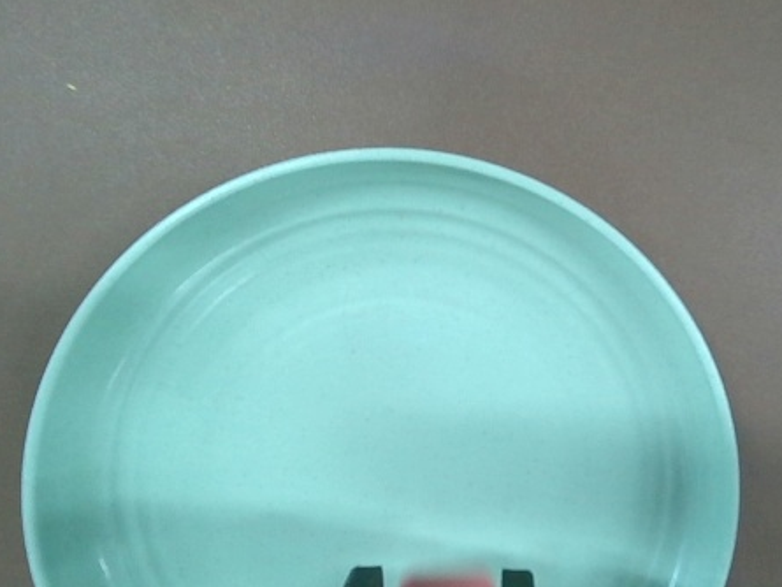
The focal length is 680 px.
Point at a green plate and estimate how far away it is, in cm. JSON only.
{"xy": [392, 357], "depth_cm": 20.4}
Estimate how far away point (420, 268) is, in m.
0.20
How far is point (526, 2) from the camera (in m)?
0.20
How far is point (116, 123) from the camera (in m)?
0.20
